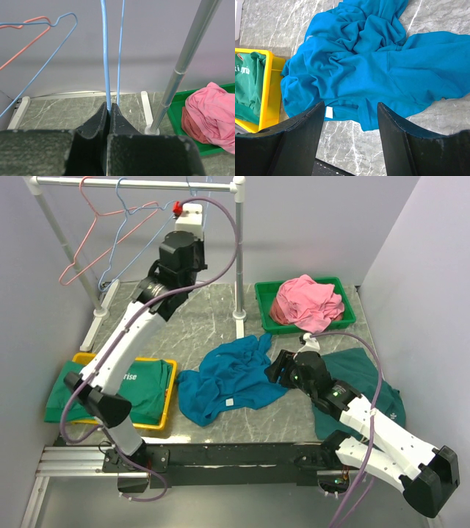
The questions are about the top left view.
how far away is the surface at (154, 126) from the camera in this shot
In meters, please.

0.470 meters.

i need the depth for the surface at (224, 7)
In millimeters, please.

385 millimeters.

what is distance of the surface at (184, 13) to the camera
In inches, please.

15.6 inches.

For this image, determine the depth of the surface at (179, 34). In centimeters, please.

45.2 centimeters.

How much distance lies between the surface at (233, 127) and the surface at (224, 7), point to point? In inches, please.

14.9 inches.

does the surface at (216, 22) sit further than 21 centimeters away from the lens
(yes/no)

Yes.

